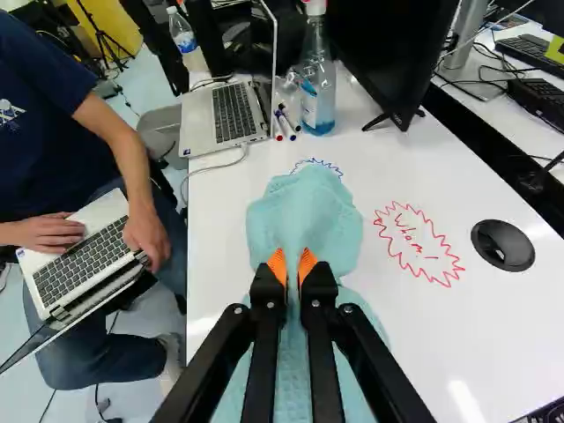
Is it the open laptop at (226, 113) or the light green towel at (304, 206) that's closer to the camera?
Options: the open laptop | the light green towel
the light green towel
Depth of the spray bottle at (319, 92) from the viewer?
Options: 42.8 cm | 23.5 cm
42.8 cm
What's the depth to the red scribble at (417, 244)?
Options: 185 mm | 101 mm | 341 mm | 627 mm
341 mm
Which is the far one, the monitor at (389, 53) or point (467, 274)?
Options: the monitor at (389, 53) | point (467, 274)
the monitor at (389, 53)
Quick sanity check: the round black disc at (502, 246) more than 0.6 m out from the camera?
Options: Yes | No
No
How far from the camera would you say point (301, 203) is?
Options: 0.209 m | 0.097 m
0.209 m
